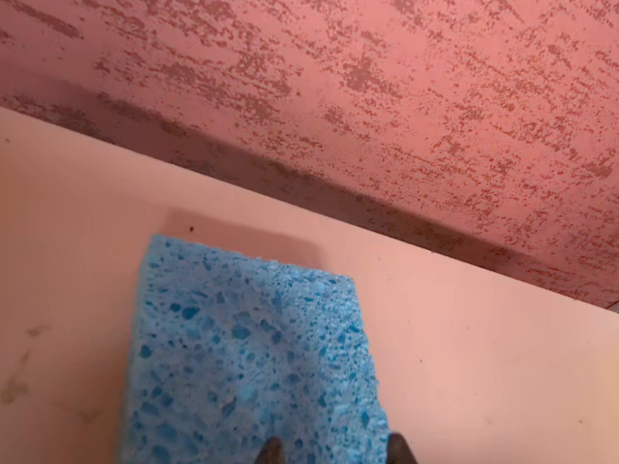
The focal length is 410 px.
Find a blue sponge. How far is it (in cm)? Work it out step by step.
Pixel: (252, 363)
Endpoints: (123, 411), (386, 418)
Span in pixels = √((386 - 123)² + (418 - 411)²) = 263 px
True span ≈ 7.4 cm
Distance from the camera = focal length × true span / span in pixels = 410 × 7.4 / 263 = 11.5 cm
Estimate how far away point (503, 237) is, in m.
0.467
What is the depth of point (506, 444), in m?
0.173
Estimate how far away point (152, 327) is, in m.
0.107
